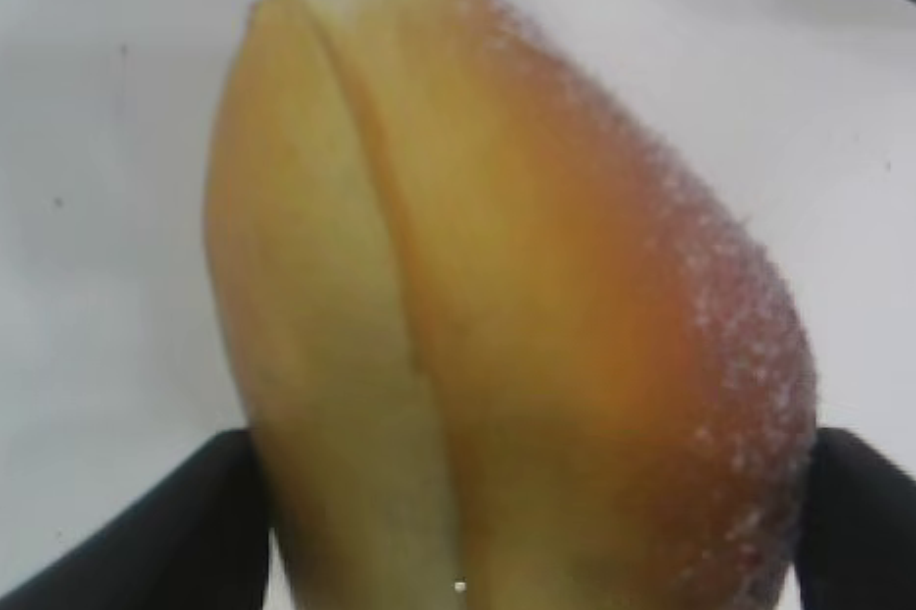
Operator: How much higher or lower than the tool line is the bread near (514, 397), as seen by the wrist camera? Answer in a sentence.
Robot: Moving 0.030 m up aligns it.
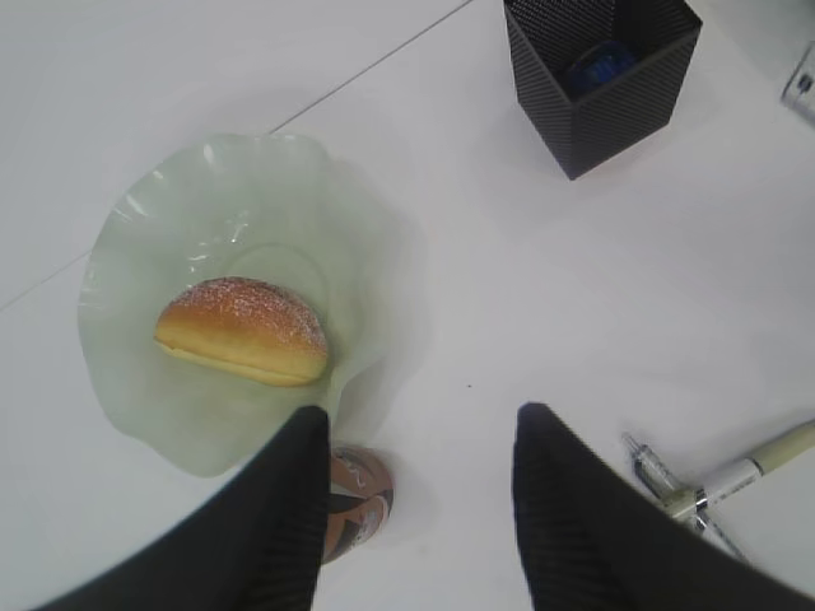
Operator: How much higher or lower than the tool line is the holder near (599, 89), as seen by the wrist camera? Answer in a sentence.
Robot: Moving 0.051 m up aligns it.
